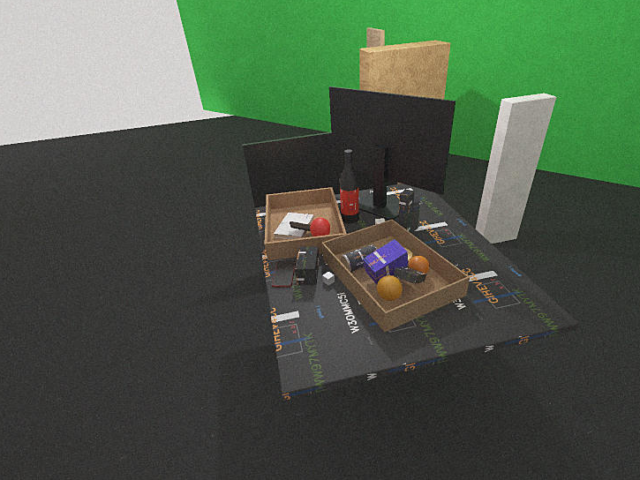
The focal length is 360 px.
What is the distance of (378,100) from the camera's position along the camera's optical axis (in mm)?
1393

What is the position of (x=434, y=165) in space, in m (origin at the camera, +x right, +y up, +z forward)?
(0.426, 0.279, 1.354)

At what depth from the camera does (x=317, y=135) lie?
191.4 cm

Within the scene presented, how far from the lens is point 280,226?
4.938 ft

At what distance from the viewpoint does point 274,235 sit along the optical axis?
1.489 meters

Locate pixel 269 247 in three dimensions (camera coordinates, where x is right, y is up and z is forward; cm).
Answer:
(-18.4, -2.6, 132.0)

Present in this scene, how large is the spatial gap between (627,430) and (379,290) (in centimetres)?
114.6

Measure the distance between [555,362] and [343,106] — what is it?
1.460 meters

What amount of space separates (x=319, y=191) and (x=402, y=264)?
2.074ft

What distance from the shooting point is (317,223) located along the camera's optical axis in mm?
1347

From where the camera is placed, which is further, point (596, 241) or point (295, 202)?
point (596, 241)

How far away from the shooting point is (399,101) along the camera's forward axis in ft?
4.381

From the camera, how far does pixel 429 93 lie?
257.8cm

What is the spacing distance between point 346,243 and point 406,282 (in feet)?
0.888

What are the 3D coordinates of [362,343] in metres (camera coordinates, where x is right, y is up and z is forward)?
(0.116, -0.286, 0.998)

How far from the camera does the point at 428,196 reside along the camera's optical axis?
1675 millimetres

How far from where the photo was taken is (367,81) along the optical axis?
2.476 meters

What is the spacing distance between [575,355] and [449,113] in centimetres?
125.6

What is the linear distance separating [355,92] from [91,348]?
5.920 feet
